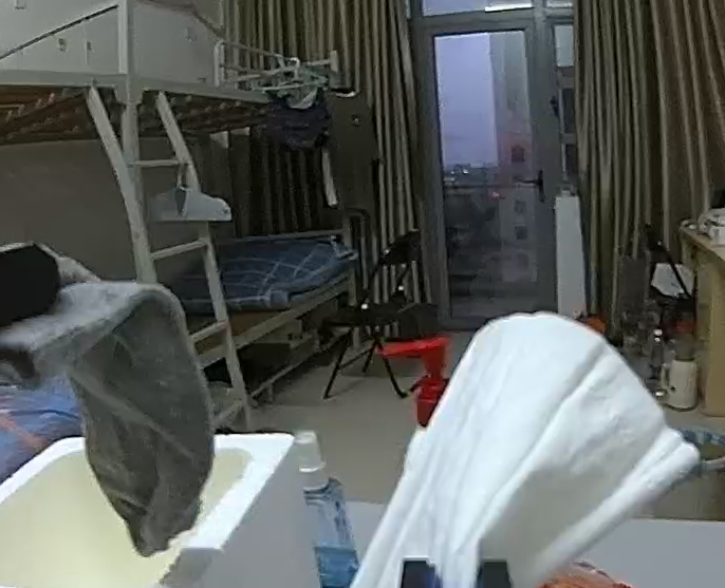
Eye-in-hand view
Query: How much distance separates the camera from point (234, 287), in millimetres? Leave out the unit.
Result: 3448
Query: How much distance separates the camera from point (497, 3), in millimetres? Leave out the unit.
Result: 3730
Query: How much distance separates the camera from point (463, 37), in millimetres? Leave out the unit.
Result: 3841
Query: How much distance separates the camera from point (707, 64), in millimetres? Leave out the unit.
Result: 3187
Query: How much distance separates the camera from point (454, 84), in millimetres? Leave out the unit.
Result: 3909
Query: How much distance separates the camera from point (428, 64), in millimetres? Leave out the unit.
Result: 3910
